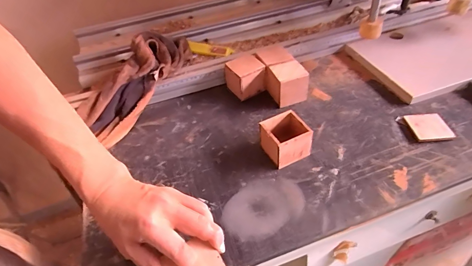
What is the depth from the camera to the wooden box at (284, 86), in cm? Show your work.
Edge pixels: (287, 61), (287, 106)
Physical span across the line of sight ≈ 8.7 cm
Span in pixels = 106 - 61 = 45 px
Focal length ≈ 300 px
Distance from the camera = focal length * physical span / span in pixels = 300 * 8.7 / 45 = 58.0 cm
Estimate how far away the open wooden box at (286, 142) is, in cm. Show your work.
Edge pixels: (264, 151), (311, 129)
Physical span across the line of sight ≈ 8.5 cm
Span in pixels = sqrt((311 - 264)^2 + (151 - 129)^2) = 52 px
Distance from the camera = focal length * physical span / span in pixels = 300 * 8.5 / 52 = 49.0 cm
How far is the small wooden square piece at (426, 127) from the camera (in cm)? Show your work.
Edge pixels: (402, 116), (455, 137)
Physical span across the line of sight ≈ 9.7 cm
Span in pixels = sqrt((455 - 402)^2 + (137 - 116)^2) = 57 px
Distance from the camera = focal length * physical span / span in pixels = 300 * 9.7 / 57 = 51.1 cm
